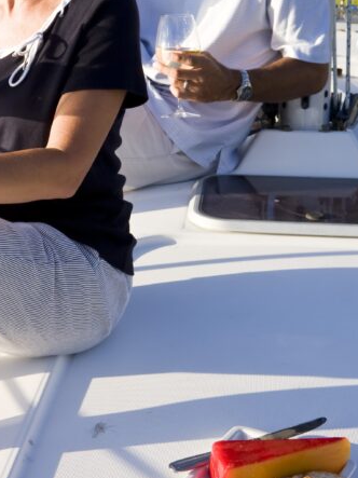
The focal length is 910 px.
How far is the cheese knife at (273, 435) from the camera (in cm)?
128.7
